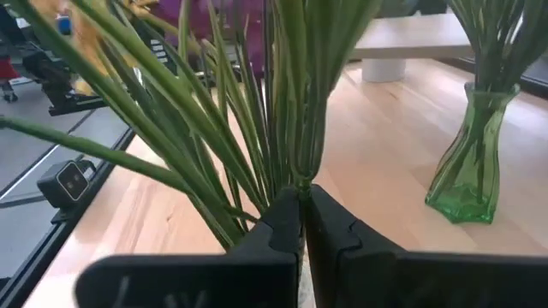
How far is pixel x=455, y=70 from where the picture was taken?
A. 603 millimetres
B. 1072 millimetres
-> A. 603 millimetres
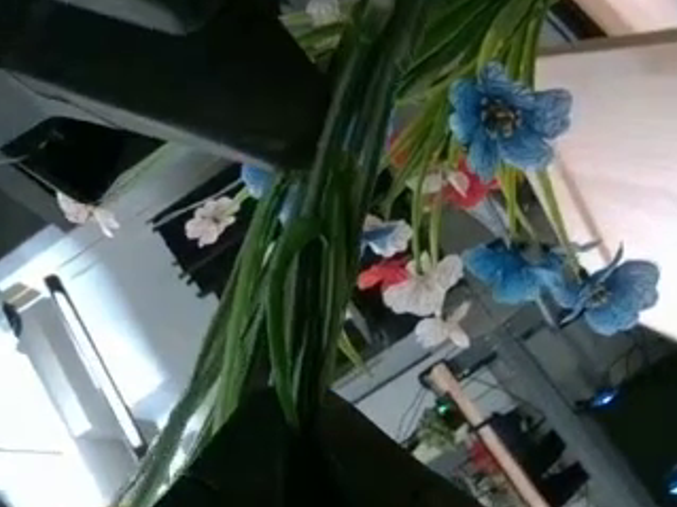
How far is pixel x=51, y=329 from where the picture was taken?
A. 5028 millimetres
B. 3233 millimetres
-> B. 3233 millimetres
